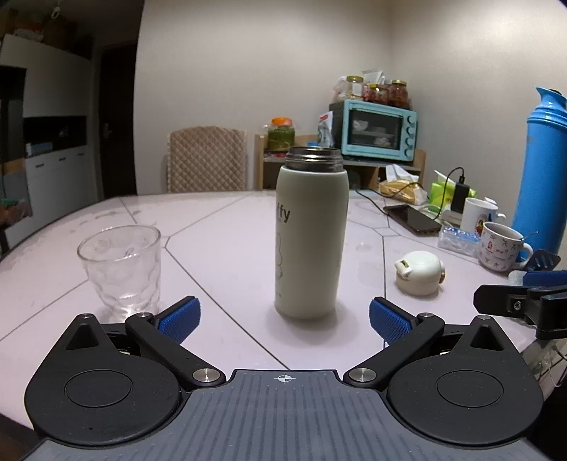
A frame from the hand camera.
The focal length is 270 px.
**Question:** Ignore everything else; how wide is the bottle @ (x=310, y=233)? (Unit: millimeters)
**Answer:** Best guess: 64 millimetres.

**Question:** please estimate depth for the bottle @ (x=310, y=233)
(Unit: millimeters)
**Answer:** Approximately 229 millimetres.

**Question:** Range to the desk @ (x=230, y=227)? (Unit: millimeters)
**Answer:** It's about 506 millimetres away.

